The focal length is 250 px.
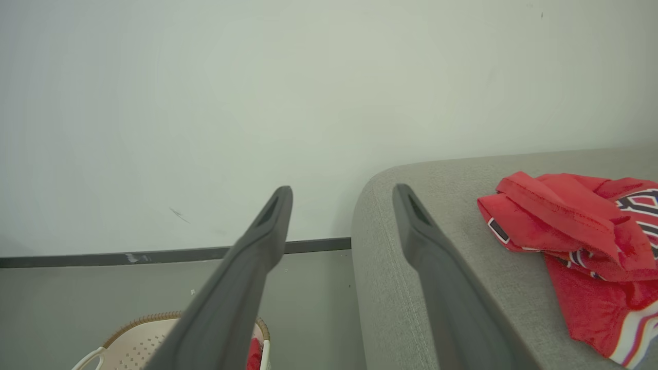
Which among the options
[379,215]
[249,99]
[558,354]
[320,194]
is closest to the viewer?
[558,354]

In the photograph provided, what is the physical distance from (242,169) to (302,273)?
1.059ft

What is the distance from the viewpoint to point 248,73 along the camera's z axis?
47.8 centimetres

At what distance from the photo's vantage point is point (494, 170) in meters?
0.400

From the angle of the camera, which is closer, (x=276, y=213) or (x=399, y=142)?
(x=276, y=213)

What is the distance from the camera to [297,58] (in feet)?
1.529

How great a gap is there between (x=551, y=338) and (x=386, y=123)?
0.438 metres

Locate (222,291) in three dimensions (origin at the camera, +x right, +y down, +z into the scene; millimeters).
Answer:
(-27, 26, 63)

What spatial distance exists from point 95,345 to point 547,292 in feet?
2.748

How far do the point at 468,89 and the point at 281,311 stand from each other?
2.098 feet

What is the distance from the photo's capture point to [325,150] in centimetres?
57.4

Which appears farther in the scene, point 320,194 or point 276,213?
point 320,194

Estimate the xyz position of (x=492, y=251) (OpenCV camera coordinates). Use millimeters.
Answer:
(171, 69, 265)

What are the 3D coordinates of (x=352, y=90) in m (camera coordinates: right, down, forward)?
(0.044, -0.191, 0.502)

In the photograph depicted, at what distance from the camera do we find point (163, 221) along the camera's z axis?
2.206 feet

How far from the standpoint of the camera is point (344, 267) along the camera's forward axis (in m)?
0.704

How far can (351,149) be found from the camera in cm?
57.6

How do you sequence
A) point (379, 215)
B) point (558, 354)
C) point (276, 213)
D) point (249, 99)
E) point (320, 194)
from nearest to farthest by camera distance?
point (276, 213)
point (558, 354)
point (379, 215)
point (249, 99)
point (320, 194)

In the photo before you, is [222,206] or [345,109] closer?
[345,109]

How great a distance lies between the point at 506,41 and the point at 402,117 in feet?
0.744

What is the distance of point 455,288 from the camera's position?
0.063 metres

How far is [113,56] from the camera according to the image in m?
0.447
